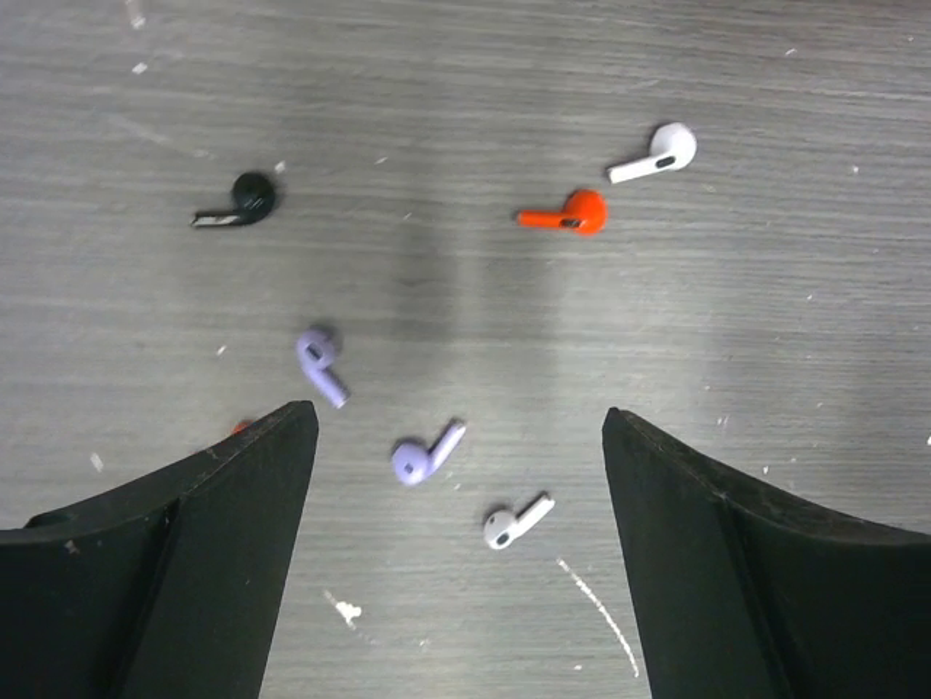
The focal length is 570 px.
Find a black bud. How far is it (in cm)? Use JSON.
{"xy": [250, 195], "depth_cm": 20.0}
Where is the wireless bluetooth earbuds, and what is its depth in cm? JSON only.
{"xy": [422, 456], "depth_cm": 22.9}
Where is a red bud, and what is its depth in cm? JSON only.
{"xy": [572, 214], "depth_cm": 21.3}
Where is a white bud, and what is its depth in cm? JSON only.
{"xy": [658, 150], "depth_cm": 21.2}
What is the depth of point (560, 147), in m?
0.214
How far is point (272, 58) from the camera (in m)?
0.198
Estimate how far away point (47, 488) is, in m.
0.226
